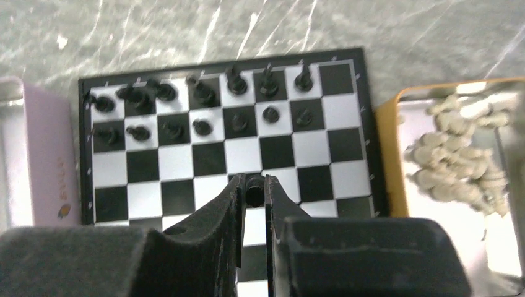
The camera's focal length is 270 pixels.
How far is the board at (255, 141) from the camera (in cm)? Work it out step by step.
True size ≈ 28.1 cm
Edges: (80, 157), (376, 131)
Size in the image = sqrt((376 - 80)^2 + (157 - 131)^2) = 297 px
Depth = focal length * true size / size in the image = 270 * 28.1 / 297 = 25.5 cm
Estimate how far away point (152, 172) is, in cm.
25.0
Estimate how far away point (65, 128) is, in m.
0.26
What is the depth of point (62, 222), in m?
0.24
